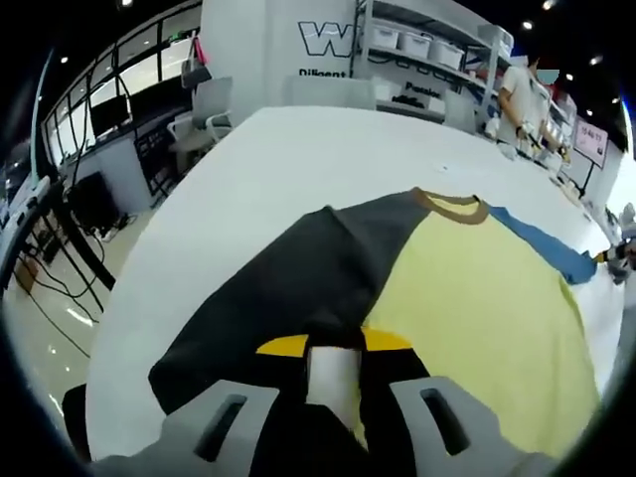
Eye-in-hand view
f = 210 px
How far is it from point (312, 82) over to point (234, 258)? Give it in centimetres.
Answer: 94.7 centimeters
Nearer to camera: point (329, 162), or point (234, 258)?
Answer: Point (234, 258)
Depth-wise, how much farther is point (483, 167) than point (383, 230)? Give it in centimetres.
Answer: 22.1 centimeters
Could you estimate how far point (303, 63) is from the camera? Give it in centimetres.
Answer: 171.8 centimeters
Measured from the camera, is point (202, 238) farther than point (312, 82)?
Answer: No
